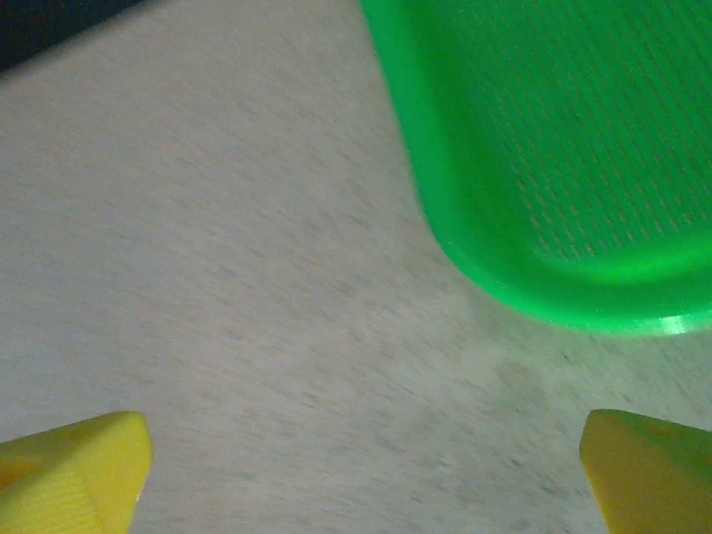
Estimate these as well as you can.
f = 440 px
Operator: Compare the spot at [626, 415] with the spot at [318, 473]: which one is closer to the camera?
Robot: the spot at [626, 415]
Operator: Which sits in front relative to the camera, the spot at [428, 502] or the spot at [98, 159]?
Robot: the spot at [428, 502]
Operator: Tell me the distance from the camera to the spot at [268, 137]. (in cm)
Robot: 31.6 centimeters
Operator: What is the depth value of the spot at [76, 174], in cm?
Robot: 37.5 centimeters
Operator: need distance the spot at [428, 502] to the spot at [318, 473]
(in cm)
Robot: 6.2 centimeters
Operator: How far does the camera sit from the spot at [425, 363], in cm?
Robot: 23.7 centimeters
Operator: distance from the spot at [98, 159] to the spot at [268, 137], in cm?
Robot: 16.7 centimeters
